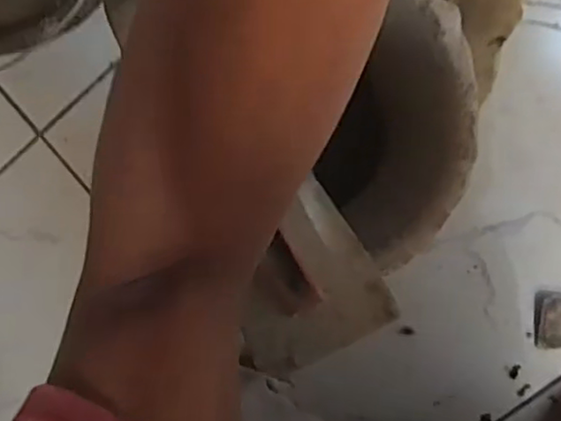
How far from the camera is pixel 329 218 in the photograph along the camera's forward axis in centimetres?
43.6

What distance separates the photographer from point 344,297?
1.443 ft

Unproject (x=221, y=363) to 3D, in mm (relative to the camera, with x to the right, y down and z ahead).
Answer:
(-23, 58, 231)

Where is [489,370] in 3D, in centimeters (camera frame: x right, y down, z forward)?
(19.8, 15.8, 63.2)

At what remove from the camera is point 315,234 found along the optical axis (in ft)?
1.423

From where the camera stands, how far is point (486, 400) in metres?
0.635

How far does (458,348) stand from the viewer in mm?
626

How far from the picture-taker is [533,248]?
623 mm

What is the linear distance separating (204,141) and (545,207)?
1.661ft

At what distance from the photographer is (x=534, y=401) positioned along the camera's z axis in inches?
25.08

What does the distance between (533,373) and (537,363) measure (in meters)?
0.011

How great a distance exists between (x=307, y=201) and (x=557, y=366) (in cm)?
35.2

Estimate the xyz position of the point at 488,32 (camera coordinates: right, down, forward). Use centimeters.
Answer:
(16.1, -14.0, 53.2)

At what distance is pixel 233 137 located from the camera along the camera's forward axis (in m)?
0.193

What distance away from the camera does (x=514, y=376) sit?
633 millimetres
